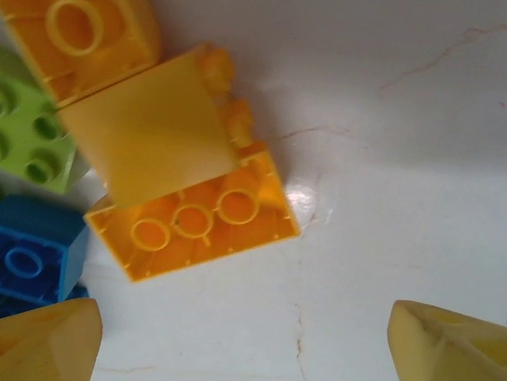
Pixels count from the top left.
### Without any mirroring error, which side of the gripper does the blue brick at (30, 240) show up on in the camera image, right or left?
left

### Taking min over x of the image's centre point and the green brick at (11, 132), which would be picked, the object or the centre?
the object

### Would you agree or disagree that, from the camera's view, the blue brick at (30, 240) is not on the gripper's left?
disagree

